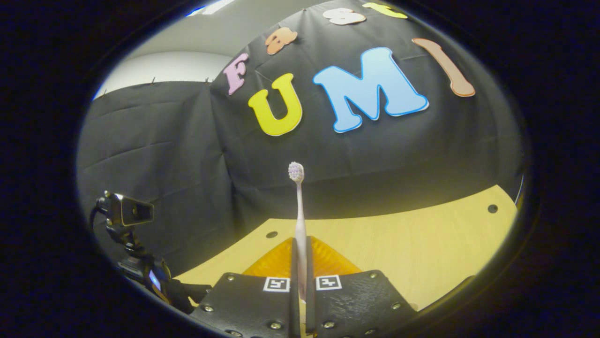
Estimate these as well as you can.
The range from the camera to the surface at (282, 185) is 77 cm.
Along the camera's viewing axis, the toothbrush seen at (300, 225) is 15 cm out.
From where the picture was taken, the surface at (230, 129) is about 89 cm away.
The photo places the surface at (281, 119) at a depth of 66 cm.
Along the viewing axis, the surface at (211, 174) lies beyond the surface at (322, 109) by 37 cm.
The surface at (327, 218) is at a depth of 68 cm.
